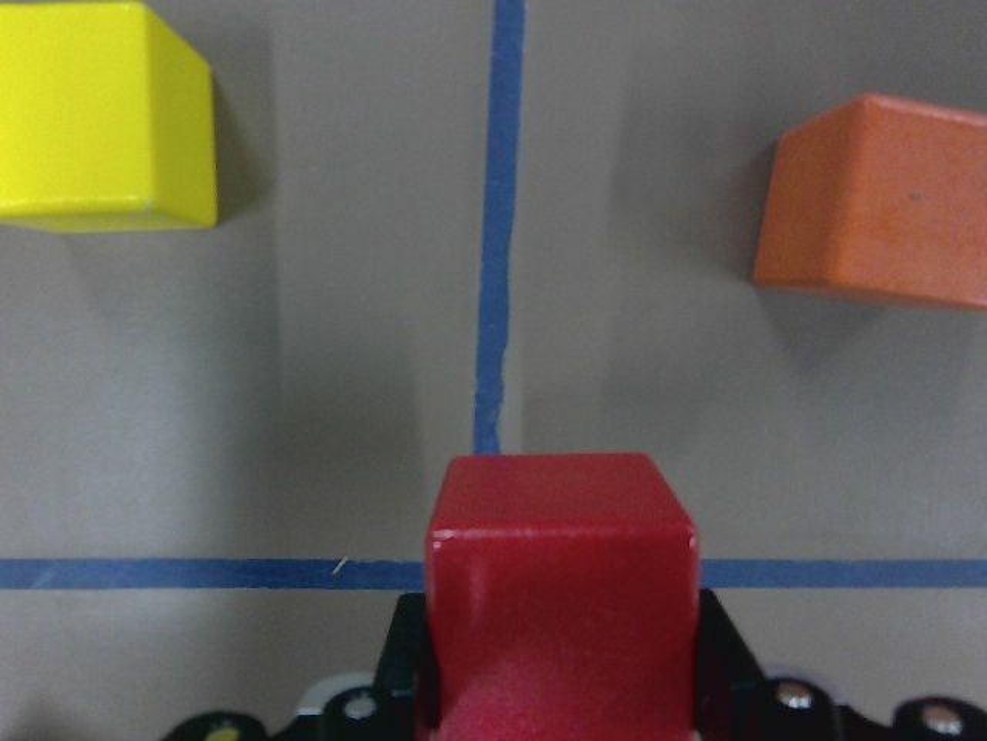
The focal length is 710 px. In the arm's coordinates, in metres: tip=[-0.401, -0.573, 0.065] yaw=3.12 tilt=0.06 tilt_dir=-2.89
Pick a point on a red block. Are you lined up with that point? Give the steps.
Red block: at (563, 556)
Going straight down, the gripper lands at: (552, 629)
Gap right in the image ≈ -0.002 m
Gap up in the image ≈ 0.027 m
Image right, in the arm's axes = (cos(yaw), sin(yaw)) = (cos(3.12), sin(3.12)) = (-1.000, 0.022)
Image up, in the arm's axes = (-sin(yaw), cos(yaw)) = (-0.022, -1.000)
Move = gap right × image right + gap up × image up = -0.002 × (-1.000, 0.022) + 0.027 × (-0.022, -1.000) = (0.001, -0.027) m
Goal = tip + move = (-0.401, -0.573) + (0.001, -0.027) = (-0.400, -0.600) m
Distance to move = √(0.001² + (-0.027)²) = 0.027 m
Lined up (within 0.02 m)? 0.027 ≥ 0.02, so no
